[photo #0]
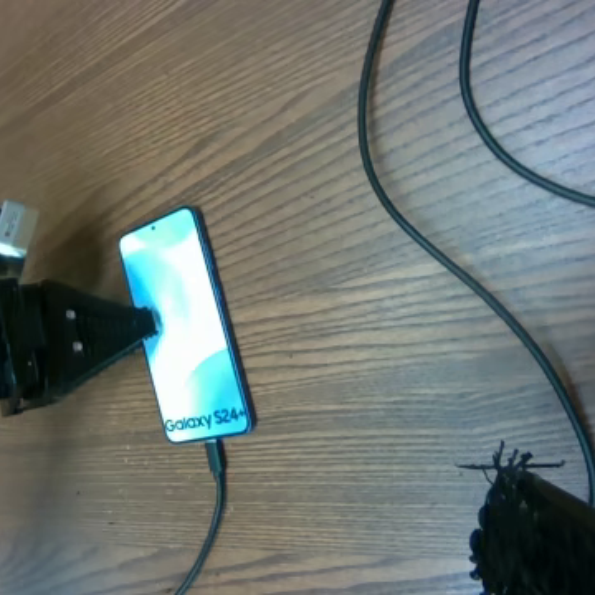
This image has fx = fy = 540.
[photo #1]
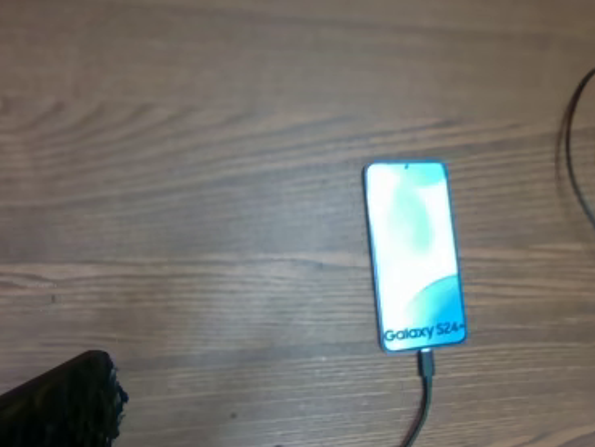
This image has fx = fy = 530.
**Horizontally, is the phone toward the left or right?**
right

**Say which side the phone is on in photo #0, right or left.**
left

